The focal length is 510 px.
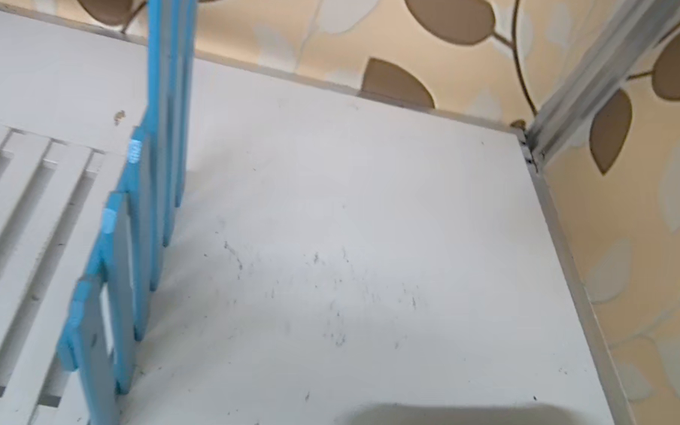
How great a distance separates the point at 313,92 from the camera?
574 millimetres

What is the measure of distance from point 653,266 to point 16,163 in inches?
22.03

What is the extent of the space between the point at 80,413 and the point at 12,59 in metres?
0.340

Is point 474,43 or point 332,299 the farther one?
point 474,43

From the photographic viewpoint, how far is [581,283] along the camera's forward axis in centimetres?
55.7

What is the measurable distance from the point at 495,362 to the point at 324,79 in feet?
1.106

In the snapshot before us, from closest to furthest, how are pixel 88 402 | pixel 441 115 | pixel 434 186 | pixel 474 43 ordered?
1. pixel 88 402
2. pixel 434 186
3. pixel 474 43
4. pixel 441 115

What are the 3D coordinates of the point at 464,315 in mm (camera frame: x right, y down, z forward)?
(105, 83, 448)

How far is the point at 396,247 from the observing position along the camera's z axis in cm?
46.9

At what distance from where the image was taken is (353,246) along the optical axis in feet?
1.482

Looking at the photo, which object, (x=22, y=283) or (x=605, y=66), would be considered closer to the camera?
(x=22, y=283)

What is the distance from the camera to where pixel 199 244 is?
0.399m

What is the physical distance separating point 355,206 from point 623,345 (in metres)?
0.285

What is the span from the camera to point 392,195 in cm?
50.8

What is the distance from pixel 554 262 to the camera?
53.3 cm

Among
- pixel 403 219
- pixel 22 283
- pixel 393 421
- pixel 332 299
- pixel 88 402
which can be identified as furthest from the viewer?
pixel 403 219

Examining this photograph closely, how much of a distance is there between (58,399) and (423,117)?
461 millimetres

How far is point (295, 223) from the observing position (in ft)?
1.463

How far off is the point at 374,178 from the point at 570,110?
26.2 centimetres

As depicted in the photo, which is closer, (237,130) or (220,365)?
(220,365)

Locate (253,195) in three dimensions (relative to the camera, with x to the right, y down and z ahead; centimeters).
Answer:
(-7.9, -1.4, 45.0)

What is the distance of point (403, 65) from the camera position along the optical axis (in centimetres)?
58.8

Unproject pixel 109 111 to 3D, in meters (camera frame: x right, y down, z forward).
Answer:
(-0.217, -0.088, 0.457)
